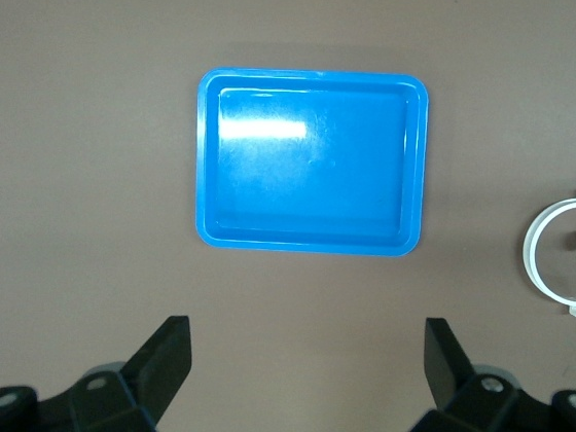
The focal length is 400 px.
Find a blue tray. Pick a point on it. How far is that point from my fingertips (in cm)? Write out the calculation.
Where the fingertips would meet: at (307, 340), depth ≈ 16.4 cm
Blue tray: at (312, 156), depth ≈ 60.9 cm
Forward = object depth - fingertip depth = 60.9 - 16.4 = 44.5 cm
Right of the fingertips ≈ -2.0 cm
Down from the fingertips ≈ -11.2 cm
Straight-line distance = √(forward² + right² + down²) = √(44.5² + (-2.0)² + (-11.2)²) = 45.9 cm
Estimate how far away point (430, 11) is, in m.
0.59
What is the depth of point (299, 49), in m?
0.60
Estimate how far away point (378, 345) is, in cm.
63.3
